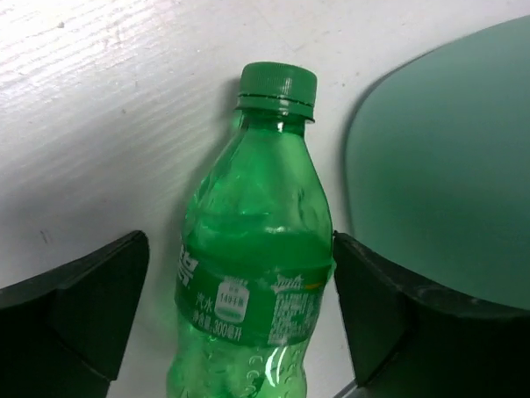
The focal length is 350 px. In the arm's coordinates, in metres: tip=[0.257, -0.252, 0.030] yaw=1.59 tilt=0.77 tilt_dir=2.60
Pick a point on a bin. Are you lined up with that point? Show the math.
Bin: pixel (441, 162)
Spot straight below the gripper: (238, 239)
Error right in the image: about 0.062 m
Error up in the image: about 0.035 m
Image right, in the arm's axes = (cos(yaw), sin(yaw)) = (cos(1.59), sin(1.59)) = (-0.019, 1.000)
Image up, in the arm's axes = (-sin(yaw), cos(yaw)) = (-1.000, -0.019)
Move = error right * image right + error up * image up = 0.062 * (-0.019, 1.000) + 0.035 * (-1.000, -0.019) = (-0.036, 0.061) m
Goal = tip + move = (0.257, -0.252) + (-0.036, 0.061) = (0.221, -0.191) m
Length of the move = sqrt((-0.036)^2 + 0.061^2) = 0.071 m
Lined up (within 0.02 m)? 0.071 >= 0.02, so no
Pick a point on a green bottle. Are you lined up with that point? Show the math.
Green bottle: pixel (255, 250)
Spot straight below the gripper: (238, 239)
Error right in the image: about -0.009 m, ignoring height (the point only appears right of the landing spot because of the viewpoint)
Error up in the image: about 0.008 m, ignoring height (the point only appears below the landing spot because of the viewpoint)
Image right, in the arm's axes = (cos(yaw), sin(yaw)) = (cos(1.59), sin(1.59)) = (-0.019, 1.000)
Image up, in the arm's axes = (-sin(yaw), cos(yaw)) = (-1.000, -0.019)
Move = error right * image right + error up * image up = -0.009 * (-0.019, 1.000) + 0.008 * (-1.000, -0.019) = (-0.008, -0.009) m
Goal = tip + move = (0.257, -0.252) + (-0.008, -0.009) = (0.249, -0.261) m
Length of the move = sqrt((-0.008)^2 + (-0.009)^2) = 0.012 m
Lined up (within 0.02 m)? 0.012 < 0.02, so yes
